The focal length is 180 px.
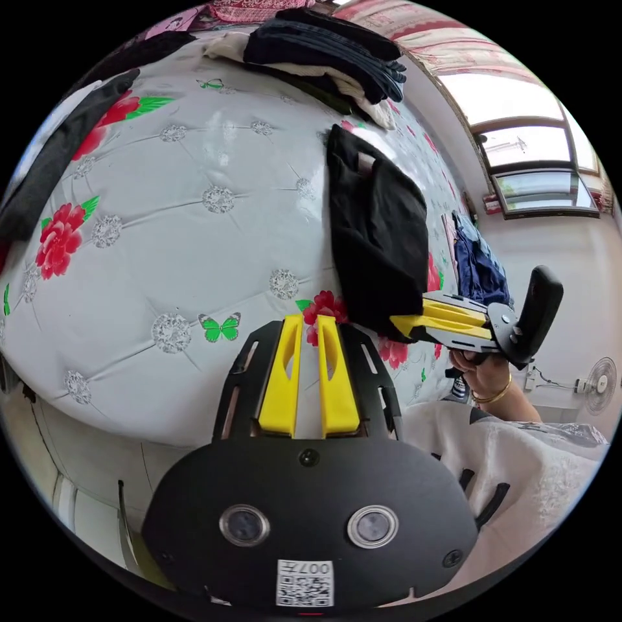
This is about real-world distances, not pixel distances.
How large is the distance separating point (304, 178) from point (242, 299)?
21.0cm

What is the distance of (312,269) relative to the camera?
9.66 inches

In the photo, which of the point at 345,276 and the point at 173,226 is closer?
the point at 173,226

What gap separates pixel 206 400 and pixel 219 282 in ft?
0.415

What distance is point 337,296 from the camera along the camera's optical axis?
0.891 feet

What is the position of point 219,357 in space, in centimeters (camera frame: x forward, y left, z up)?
(17.3, 9.9, -4.2)

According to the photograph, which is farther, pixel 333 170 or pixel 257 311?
pixel 333 170

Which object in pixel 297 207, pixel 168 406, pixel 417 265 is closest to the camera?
pixel 168 406

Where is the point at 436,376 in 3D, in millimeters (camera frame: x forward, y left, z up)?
(548, -438, -213)

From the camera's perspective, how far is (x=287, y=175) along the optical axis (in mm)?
220

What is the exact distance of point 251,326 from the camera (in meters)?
0.196

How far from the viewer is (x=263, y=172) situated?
0.199 metres

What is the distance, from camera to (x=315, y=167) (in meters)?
0.249

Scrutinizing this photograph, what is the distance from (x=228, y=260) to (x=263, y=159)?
16.5 cm

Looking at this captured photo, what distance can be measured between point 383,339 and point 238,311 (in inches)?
10.63

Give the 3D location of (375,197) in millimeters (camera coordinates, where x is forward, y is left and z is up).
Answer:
(307, -122, 239)

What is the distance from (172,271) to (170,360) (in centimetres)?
8.9

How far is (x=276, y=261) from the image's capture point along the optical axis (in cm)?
21.5

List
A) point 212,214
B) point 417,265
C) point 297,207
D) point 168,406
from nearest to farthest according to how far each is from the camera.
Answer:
point 168,406 → point 212,214 → point 297,207 → point 417,265

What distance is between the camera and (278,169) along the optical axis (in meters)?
0.211

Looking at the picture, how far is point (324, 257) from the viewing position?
25.7cm

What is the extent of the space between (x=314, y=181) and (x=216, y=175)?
153mm

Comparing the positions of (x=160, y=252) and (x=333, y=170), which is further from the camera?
(x=333, y=170)
